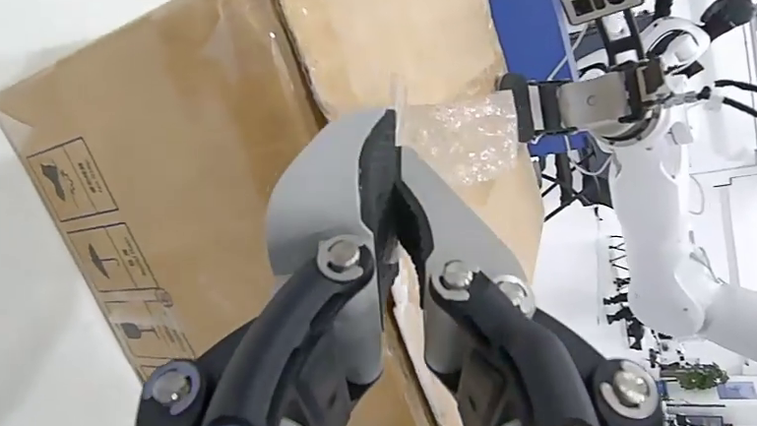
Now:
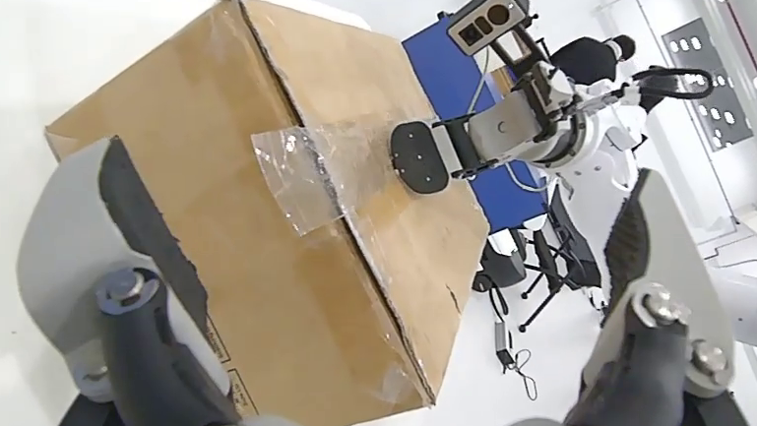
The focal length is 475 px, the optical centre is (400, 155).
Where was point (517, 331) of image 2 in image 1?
hidden
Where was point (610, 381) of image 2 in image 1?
on the gripper
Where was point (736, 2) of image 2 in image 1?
out of view
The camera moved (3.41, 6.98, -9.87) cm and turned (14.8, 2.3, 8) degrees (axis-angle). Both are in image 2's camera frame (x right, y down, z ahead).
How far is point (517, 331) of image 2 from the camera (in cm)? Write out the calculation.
Same point in image 1: hidden, so can't triangulate
Depth ≈ 326.4 cm
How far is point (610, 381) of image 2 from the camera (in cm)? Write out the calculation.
Same point in image 1: it moves with the camera, so can't triangulate
Depth ≈ 6.9 cm
